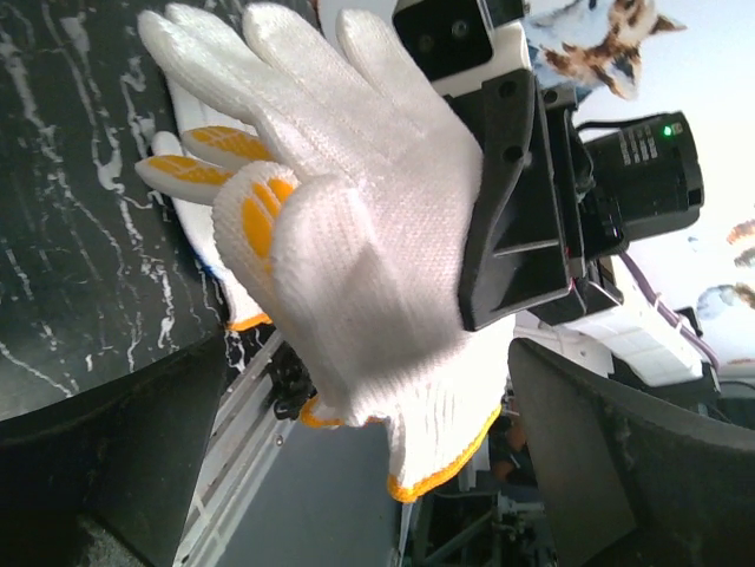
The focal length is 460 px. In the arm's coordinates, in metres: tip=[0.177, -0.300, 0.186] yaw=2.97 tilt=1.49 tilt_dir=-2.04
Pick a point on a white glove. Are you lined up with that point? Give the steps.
White glove: at (352, 268)
Where the gripper would land if it went straight down: (366, 345)
Gap right in the picture ~ -0.042 m
Gap up in the picture ~ 0.008 m
Picture right, in the arm's axes = (cos(yaw), sin(yaw)) = (cos(2.97), sin(2.97)) = (-0.985, 0.171)
Picture up, in the arm's axes = (-sin(yaw), cos(yaw)) = (-0.171, -0.985)
Move = gap right * picture right + gap up * picture up = -0.042 * (-0.985, 0.171) + 0.008 * (-0.171, -0.985) = (0.040, -0.015) m
New position = tip + move = (0.177, -0.300) + (0.040, -0.015) = (0.217, -0.315) m
Distance to move = sqrt(0.040**2 + (-0.015)**2) = 0.043 m
Lined up (within 0.02 m)? 0.043 >= 0.02, so no
